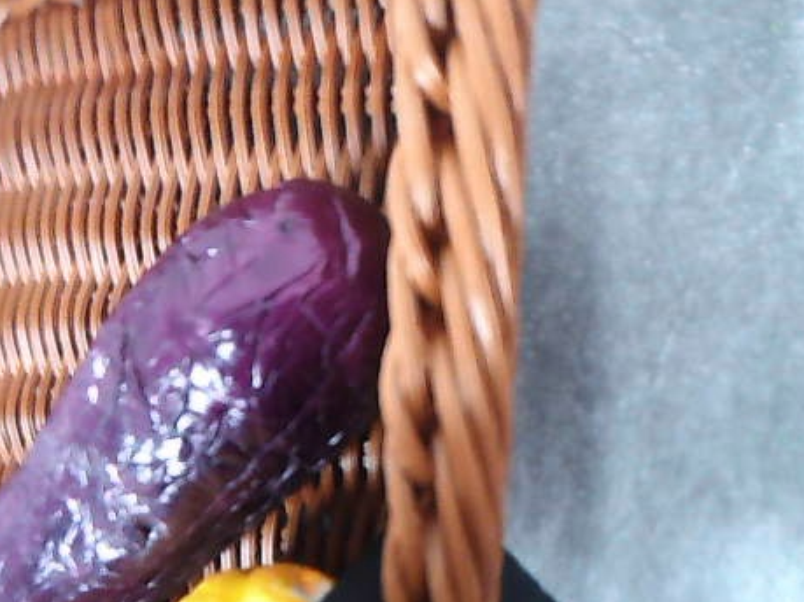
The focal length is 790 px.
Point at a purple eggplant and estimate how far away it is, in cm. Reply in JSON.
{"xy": [228, 377], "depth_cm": 12.1}
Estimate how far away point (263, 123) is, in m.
0.171
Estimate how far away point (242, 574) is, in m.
0.133
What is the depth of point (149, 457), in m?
0.128
